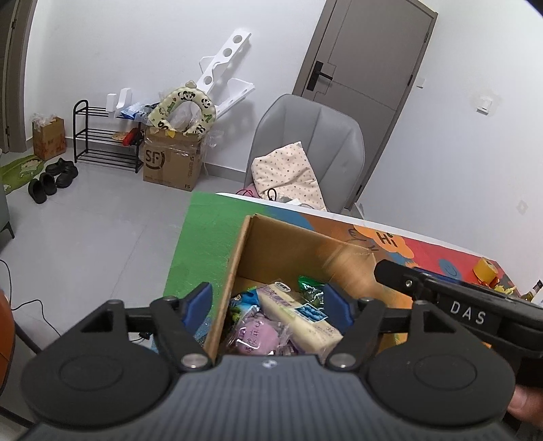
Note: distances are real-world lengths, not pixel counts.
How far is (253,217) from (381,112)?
1958 millimetres

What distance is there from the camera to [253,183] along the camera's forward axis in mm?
1004

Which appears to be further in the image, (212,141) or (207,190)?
(207,190)

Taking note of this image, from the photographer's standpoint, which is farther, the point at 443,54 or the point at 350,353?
the point at 443,54

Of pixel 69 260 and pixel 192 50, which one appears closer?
pixel 69 260

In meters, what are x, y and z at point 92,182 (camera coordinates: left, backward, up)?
(1.291, -1.510, 0.331)

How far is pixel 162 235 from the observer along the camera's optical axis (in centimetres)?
135.3

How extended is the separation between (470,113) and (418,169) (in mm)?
559

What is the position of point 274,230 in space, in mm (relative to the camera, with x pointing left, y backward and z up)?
(-7, -286, -3)

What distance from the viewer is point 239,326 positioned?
21.5 centimetres

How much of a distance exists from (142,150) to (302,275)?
5.927ft

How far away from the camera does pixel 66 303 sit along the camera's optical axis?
0.83m

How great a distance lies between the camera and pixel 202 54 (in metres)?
1.43

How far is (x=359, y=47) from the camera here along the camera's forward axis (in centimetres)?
142.5

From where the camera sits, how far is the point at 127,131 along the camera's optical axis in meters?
1.70

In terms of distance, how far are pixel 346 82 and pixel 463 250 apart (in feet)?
4.88

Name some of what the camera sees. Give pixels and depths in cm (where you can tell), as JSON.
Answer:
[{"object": "yellow tape roll", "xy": [485, 268]}, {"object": "grey chair", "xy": [304, 143], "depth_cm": 104.0}, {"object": "open cardboard box", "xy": [272, 244], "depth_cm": 29.7}, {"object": "purple packet", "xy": [255, 335], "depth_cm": 21.0}, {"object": "long cream packet", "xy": [298, 314], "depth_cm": 24.1}]

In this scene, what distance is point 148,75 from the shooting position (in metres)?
1.47
